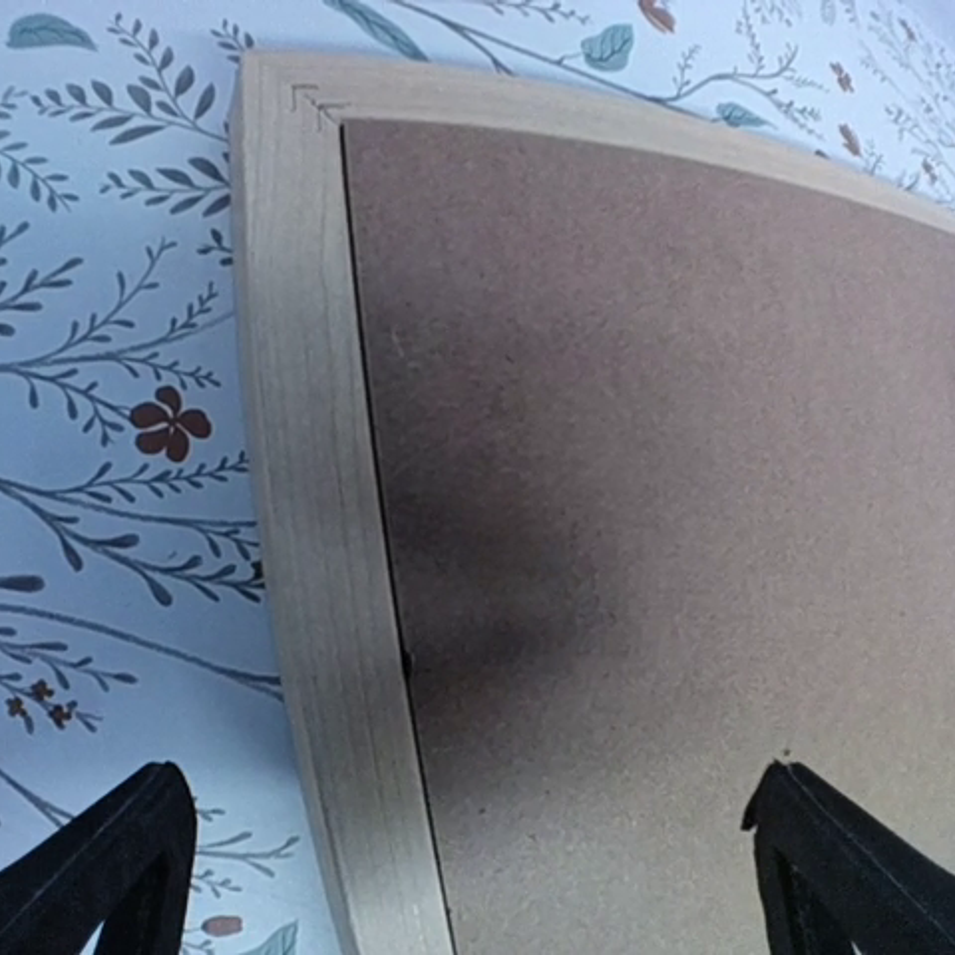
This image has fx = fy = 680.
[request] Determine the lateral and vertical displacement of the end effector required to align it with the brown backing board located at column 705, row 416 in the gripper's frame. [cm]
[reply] right by 5.4 centimeters and up by 3.3 centimeters
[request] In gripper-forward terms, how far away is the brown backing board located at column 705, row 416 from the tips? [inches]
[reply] 3.2 inches
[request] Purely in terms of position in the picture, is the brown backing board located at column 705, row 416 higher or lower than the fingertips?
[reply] higher
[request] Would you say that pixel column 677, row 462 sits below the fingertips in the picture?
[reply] no
